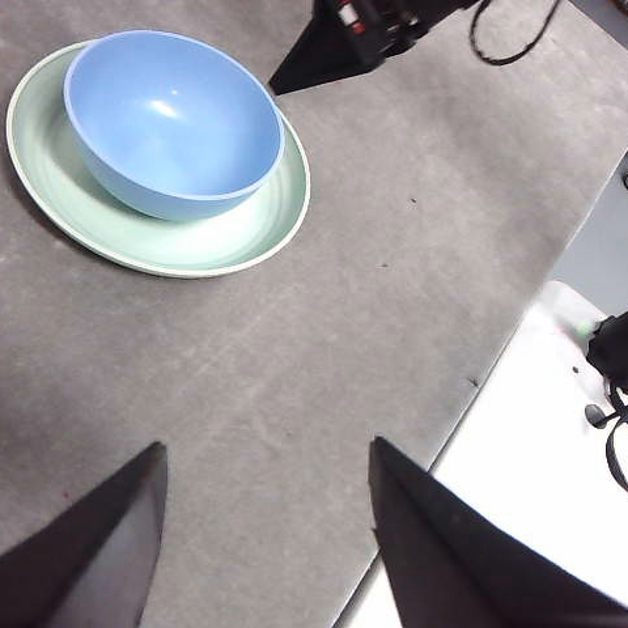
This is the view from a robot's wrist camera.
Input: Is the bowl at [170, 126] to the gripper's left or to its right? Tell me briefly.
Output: The bowl at [170, 126] lies to the gripper's left.
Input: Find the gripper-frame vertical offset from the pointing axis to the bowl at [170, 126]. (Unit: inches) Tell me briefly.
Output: Move the gripper 1.9 in up.
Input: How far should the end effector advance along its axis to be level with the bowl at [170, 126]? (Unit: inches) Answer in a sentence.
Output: The bowl at [170, 126] lies ahead of the gripper tips, along the gripper axis, by 13.4 in.
